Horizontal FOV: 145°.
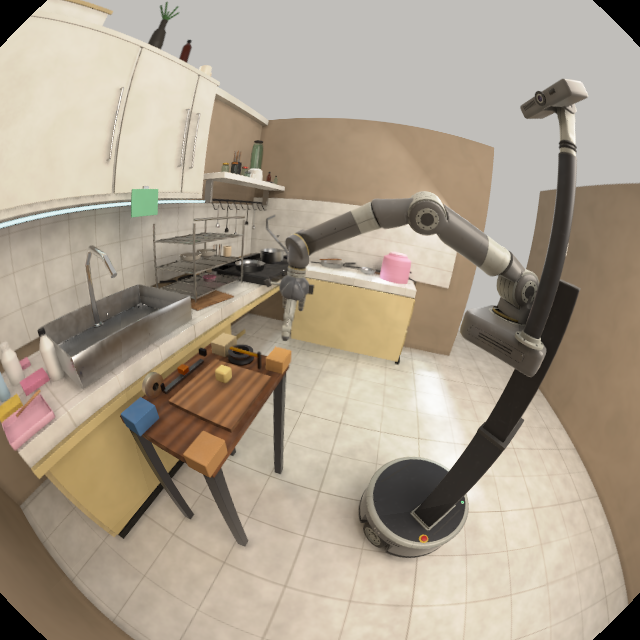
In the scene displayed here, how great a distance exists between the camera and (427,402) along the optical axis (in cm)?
215.5

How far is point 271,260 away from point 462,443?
2.354 metres

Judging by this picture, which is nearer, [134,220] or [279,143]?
[134,220]

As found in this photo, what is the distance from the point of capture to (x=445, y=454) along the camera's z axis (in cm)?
157.9

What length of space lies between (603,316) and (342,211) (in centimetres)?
316.9

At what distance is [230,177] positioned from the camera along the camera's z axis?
174.7 cm

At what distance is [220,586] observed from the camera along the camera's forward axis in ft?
2.126

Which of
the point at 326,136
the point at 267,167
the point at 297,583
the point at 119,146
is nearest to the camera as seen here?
the point at 297,583

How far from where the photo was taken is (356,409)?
6.630 feet

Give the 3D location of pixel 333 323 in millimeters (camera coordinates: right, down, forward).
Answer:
(146, 38, 2727)

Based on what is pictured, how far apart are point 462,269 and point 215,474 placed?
2995 mm

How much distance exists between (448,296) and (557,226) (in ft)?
8.488

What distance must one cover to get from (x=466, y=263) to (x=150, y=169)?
3.116 metres

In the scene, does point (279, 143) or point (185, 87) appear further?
point (279, 143)

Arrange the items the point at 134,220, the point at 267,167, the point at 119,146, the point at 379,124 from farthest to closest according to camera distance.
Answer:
the point at 267,167
the point at 379,124
the point at 134,220
the point at 119,146

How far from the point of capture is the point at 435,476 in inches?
45.19

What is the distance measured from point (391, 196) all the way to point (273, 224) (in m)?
1.451

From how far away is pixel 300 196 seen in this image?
277.6 cm

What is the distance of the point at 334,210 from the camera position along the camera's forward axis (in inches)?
106.60

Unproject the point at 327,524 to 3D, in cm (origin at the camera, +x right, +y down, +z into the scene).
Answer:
(4.2, 113.3, 108.4)

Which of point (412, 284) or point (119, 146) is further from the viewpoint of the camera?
point (412, 284)

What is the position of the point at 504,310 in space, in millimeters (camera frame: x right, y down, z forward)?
(606, -31, 679)

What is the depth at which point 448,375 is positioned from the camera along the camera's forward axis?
260.0 cm
